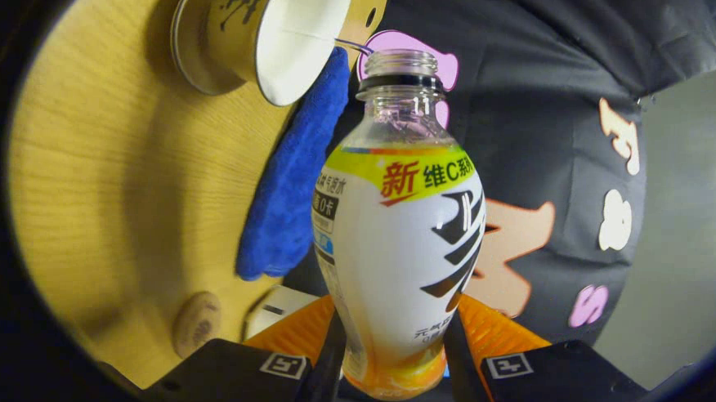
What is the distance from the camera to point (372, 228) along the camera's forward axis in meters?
0.066

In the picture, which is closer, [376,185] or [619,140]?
[376,185]

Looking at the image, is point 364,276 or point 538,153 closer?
point 364,276

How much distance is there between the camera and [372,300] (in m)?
0.075

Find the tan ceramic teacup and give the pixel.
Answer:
[236, 15]

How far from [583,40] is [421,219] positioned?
3.807ft

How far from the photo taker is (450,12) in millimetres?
590

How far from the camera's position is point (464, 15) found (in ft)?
1.924

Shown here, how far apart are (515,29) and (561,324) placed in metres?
1.174

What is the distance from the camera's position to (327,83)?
30.0 cm

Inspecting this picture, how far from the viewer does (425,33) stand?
2.103 feet

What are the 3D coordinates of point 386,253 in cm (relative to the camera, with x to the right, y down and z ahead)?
(0.7, 1.6, 6.7)

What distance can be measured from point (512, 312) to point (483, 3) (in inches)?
43.26

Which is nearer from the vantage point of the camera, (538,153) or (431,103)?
(431,103)

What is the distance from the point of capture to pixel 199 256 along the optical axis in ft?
0.689

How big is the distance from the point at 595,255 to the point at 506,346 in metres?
0.966

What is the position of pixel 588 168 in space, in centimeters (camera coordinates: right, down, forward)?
(79.6, -10.8, 65.0)

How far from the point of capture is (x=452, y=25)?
616 millimetres
